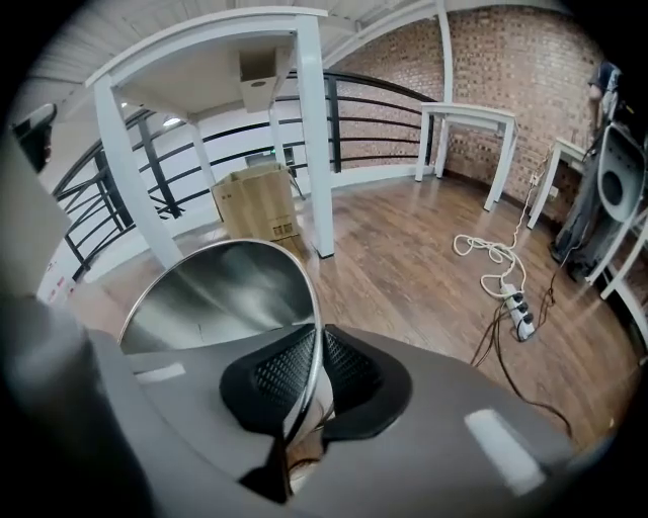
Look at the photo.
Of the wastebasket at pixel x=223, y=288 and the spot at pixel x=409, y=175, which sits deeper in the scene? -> The spot at pixel x=409, y=175 sits farther back.
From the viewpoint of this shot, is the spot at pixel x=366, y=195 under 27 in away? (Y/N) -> N
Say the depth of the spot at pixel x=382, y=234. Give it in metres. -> The camera is 0.658 m from the spot at pixel x=382, y=234.
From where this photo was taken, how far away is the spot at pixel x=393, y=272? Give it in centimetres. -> Roughly 49.0 cm from the viewpoint.
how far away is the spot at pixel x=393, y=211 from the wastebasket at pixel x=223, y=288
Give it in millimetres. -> I get 873 mm.
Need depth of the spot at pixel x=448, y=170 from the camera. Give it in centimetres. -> Approximately 141.4 cm.
